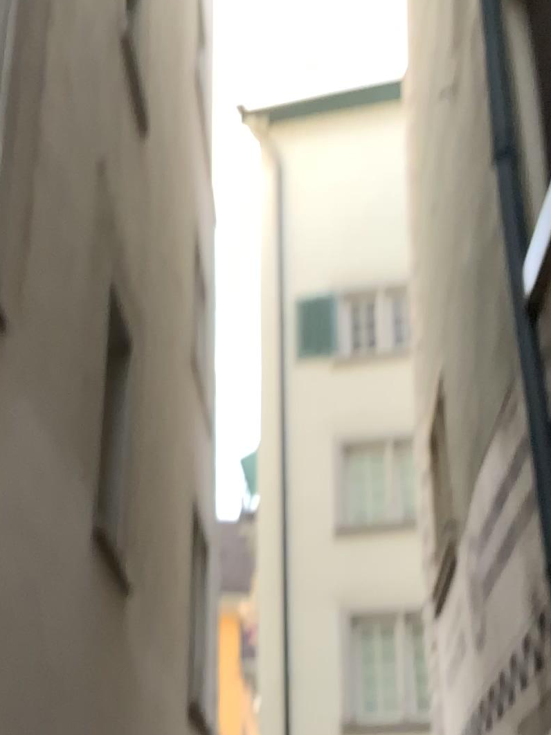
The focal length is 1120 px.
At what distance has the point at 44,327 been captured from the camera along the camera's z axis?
4505mm

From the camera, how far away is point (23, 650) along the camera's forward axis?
3.89m

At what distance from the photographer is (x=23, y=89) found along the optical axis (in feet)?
14.4

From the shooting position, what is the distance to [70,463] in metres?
4.85
